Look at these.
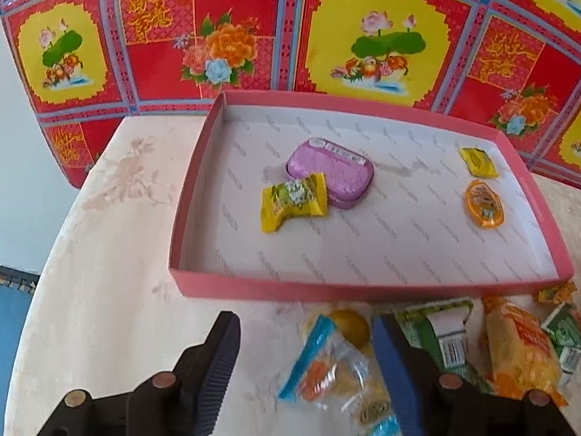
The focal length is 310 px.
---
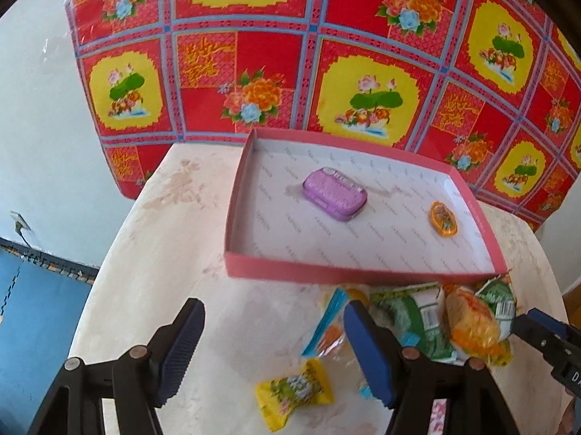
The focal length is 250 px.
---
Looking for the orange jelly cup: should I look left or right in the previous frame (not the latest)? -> right
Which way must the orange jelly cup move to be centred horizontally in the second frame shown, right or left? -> left
